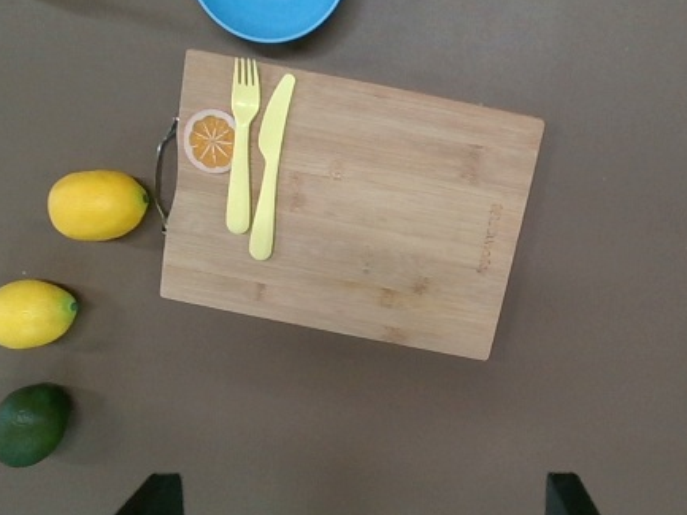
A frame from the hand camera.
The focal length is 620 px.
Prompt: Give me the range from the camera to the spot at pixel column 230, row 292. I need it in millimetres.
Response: Somewhere near 611mm.

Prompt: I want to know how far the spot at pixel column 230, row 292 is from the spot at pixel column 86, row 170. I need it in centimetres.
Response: Somewhere around 18.1cm.

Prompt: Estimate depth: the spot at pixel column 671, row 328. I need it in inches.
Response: Roughly 22.7in from the viewpoint.

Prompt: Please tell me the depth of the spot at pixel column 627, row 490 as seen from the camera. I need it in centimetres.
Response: Its depth is about 62.0cm.

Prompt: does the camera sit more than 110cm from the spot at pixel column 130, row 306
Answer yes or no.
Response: No.

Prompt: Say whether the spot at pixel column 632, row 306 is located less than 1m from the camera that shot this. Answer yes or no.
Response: Yes.

